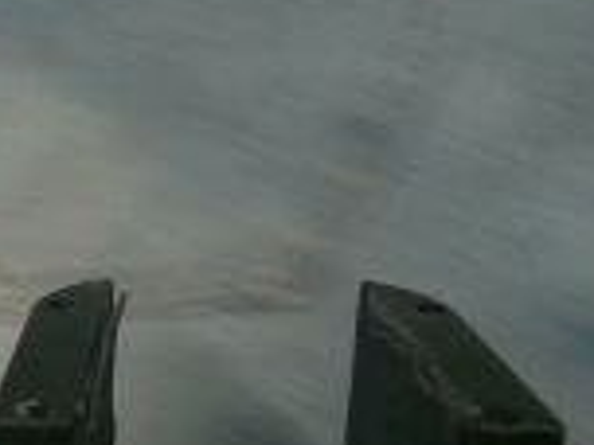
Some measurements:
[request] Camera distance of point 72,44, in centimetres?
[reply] ~22 centimetres
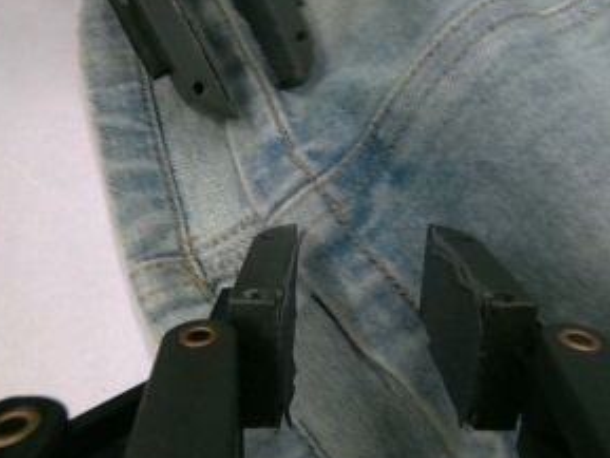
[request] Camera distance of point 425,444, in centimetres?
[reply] ~8 centimetres
